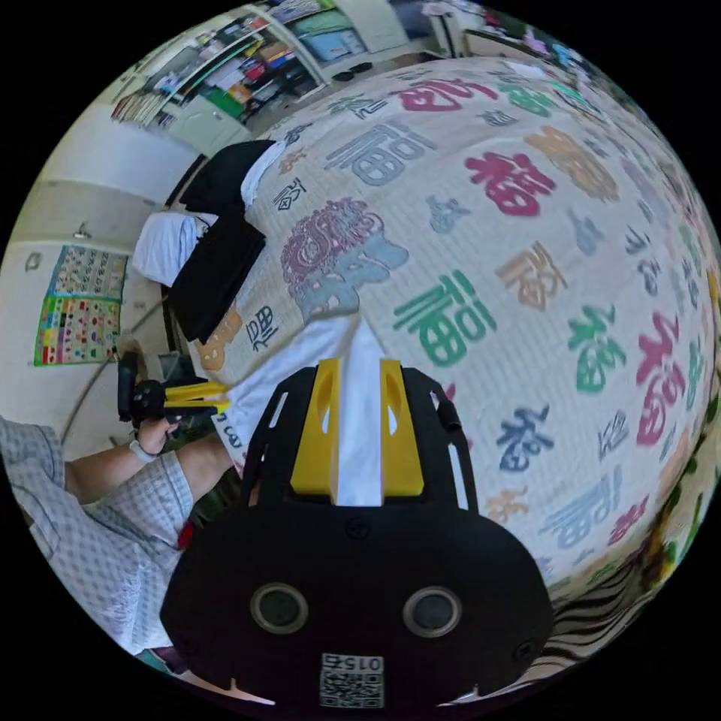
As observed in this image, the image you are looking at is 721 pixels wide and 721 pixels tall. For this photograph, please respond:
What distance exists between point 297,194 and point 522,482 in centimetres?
56.3

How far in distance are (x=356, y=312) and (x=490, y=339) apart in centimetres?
16.9

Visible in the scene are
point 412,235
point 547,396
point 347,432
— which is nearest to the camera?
point 547,396

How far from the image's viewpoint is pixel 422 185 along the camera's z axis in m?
0.226

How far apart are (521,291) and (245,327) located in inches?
16.72

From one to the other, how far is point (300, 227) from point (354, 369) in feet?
0.805

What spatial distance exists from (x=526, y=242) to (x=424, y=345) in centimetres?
19.2

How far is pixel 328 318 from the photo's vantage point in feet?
0.928

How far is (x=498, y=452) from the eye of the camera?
0.216 meters

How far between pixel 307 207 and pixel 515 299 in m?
0.335

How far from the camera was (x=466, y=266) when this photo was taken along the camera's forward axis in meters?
0.219

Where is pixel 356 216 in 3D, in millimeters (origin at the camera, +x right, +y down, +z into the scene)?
(-7, -213, 260)

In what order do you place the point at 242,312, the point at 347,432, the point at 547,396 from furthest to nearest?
the point at 242,312 > the point at 347,432 > the point at 547,396

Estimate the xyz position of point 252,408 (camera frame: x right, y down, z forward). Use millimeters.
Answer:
(-200, 81, 354)

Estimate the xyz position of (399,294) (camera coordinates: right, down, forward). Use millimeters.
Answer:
(48, -87, 249)

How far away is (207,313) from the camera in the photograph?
336 mm

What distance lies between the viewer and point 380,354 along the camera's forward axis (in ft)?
0.857

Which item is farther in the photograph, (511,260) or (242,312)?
(242,312)

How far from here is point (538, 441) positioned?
0.646 feet

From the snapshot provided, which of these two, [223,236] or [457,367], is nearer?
[457,367]

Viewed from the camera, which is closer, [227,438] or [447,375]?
[447,375]

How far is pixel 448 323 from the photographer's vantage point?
0.759 ft

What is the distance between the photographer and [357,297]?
0.877ft
